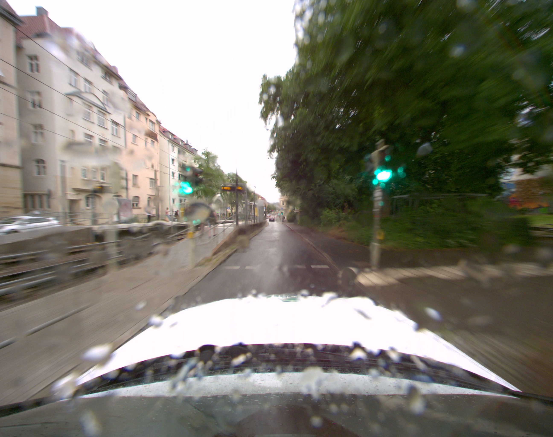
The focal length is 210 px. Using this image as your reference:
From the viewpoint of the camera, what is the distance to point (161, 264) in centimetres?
656

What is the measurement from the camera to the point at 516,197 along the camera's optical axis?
89.4 feet

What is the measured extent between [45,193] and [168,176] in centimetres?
2146

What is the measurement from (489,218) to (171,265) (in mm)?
38854

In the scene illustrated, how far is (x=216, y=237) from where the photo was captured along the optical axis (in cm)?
1044

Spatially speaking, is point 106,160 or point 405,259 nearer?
point 106,160

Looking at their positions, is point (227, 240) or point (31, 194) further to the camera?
point (31, 194)

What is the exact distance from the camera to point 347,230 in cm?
1322

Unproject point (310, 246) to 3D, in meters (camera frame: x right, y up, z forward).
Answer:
(1.53, -1.49, 10.58)

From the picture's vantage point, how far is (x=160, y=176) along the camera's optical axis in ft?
136

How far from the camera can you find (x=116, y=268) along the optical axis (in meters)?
6.72

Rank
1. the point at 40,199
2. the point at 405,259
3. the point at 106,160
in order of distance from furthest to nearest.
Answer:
the point at 40,199 → the point at 405,259 → the point at 106,160

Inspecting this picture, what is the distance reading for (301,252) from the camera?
889 centimetres

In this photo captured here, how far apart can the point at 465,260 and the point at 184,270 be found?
8.44 m

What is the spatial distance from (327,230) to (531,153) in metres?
14.6

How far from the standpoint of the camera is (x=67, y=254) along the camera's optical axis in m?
8.92

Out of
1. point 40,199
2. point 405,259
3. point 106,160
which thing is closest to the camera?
point 106,160

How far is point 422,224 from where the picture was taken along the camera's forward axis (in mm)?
8735

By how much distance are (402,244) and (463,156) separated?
13.3 metres

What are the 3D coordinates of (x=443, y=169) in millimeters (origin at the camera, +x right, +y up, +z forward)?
(15494, 4500, 19630)

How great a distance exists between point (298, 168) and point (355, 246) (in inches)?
189

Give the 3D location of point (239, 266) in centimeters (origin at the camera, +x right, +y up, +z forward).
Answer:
(-129, -155, 659)

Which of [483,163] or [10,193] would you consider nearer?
[483,163]
